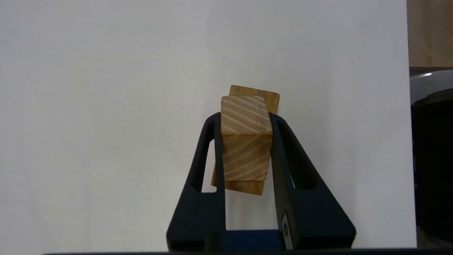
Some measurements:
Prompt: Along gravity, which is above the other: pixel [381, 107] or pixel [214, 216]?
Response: pixel [214, 216]

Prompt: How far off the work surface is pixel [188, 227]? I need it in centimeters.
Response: 9.9

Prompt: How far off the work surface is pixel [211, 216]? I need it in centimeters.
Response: 9.6

